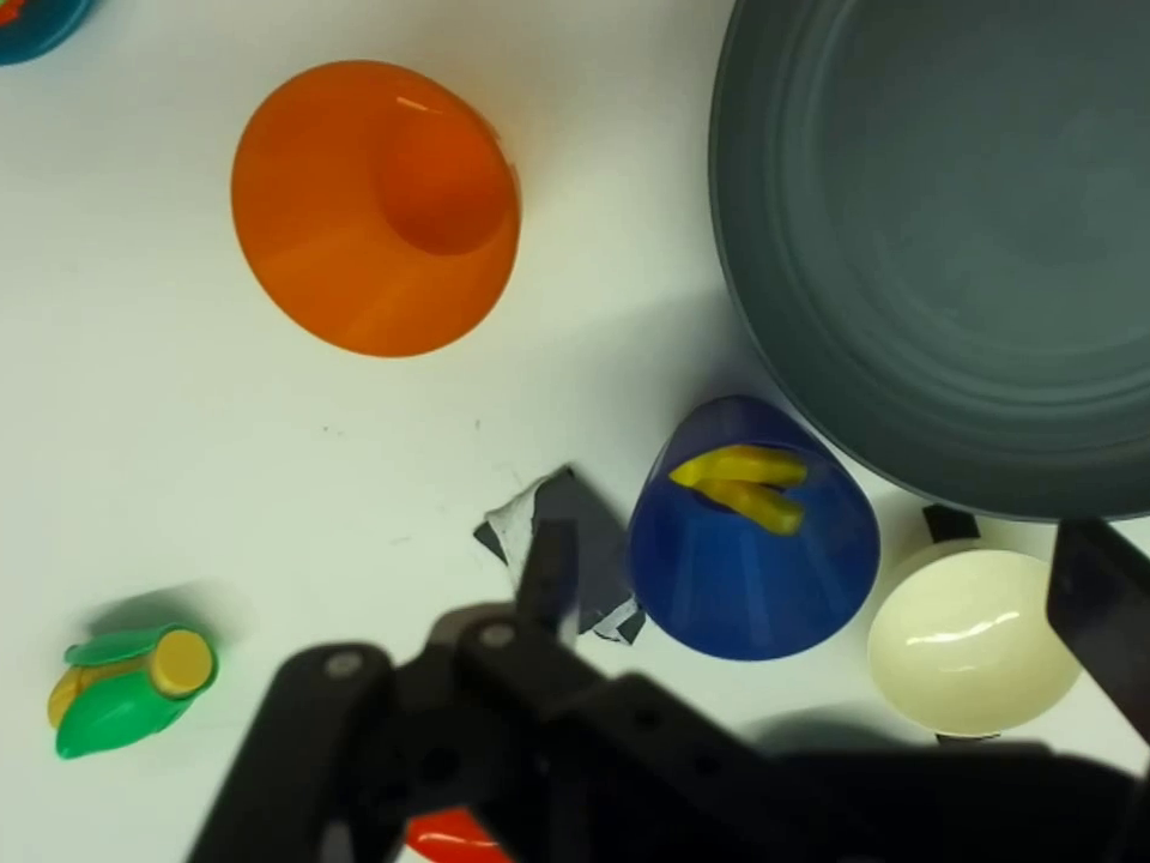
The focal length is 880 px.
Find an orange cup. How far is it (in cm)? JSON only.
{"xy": [349, 253], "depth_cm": 28.8}
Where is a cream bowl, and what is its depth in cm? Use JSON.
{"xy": [972, 649], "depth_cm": 35.4}
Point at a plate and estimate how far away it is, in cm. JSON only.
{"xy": [1008, 264], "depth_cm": 30.9}
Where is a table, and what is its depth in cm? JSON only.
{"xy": [194, 396], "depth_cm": 34.4}
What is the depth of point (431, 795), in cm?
11.5
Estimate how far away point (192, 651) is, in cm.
36.5
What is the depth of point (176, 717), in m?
0.366
